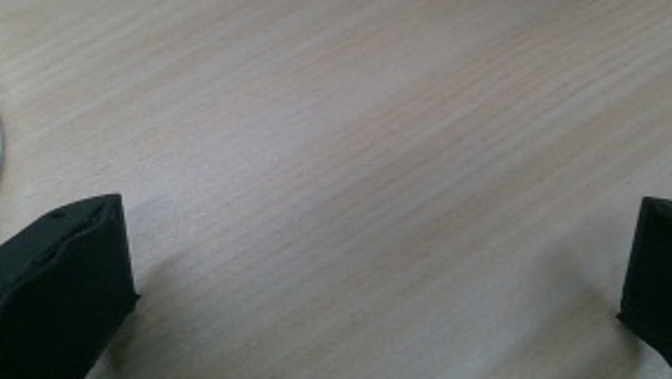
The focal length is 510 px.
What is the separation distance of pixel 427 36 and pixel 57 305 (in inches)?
4.08

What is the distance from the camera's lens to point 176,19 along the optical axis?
0.132 meters

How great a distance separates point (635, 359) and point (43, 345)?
102 millimetres

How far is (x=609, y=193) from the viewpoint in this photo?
112 millimetres

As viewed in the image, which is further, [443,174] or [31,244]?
[443,174]

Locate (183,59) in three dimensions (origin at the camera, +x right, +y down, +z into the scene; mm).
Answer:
(-38, -33, 126)

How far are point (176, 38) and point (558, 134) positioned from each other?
0.317 ft

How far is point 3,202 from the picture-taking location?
4.34 inches

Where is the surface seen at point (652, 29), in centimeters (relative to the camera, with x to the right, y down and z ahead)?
(8.2, -4.2, 13.2)

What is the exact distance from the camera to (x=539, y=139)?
0.118m

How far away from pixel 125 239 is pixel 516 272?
7.6 centimetres

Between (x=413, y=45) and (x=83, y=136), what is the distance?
0.272 feet

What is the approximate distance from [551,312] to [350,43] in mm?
78

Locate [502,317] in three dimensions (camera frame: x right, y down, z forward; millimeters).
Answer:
(33, 25, 101)

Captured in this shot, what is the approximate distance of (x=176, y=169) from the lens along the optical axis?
0.114 meters

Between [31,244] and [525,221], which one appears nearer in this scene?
[31,244]

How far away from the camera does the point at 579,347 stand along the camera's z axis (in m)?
0.099

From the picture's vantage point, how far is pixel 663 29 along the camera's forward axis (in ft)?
0.434

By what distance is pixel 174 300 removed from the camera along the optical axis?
0.102 metres

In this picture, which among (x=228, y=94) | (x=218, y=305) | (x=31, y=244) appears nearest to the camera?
(x=31, y=244)

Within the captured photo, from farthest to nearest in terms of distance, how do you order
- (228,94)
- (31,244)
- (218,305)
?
(228,94) → (218,305) → (31,244)

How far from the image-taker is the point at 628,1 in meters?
0.136

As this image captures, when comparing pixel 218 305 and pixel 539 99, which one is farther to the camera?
pixel 539 99
